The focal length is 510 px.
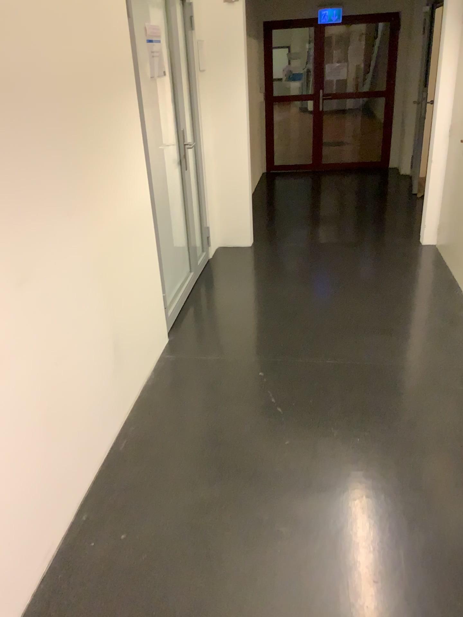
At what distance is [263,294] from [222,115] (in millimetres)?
1592

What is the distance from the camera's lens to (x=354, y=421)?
7.86 ft

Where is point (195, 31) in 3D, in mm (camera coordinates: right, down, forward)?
(-274, -2109, 4004)

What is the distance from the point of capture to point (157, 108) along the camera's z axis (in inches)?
125

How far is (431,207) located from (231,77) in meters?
1.97

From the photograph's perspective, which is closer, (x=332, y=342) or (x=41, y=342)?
(x=41, y=342)

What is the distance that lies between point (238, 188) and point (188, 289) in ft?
4.00

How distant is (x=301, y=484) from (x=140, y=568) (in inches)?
27.2

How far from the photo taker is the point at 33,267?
5.47 feet

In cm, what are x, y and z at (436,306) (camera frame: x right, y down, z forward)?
(137, 3, 342)

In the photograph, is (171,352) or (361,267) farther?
(361,267)

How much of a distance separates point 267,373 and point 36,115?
5.66ft

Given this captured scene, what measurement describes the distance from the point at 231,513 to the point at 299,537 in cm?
27

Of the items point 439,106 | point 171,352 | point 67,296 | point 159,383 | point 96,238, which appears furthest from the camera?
point 439,106

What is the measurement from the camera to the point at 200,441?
232cm

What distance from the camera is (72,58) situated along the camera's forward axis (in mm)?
1896

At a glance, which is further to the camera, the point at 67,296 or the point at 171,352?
the point at 171,352

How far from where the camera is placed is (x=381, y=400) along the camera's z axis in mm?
2537

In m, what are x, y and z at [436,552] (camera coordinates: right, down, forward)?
(0.70, 0.85, 1.74)

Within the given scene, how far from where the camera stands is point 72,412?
1964 millimetres

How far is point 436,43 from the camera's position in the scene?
13.1 ft

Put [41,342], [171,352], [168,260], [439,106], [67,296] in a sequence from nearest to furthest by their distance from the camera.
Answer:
1. [41,342]
2. [67,296]
3. [171,352]
4. [168,260]
5. [439,106]

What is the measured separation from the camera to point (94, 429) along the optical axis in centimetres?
218
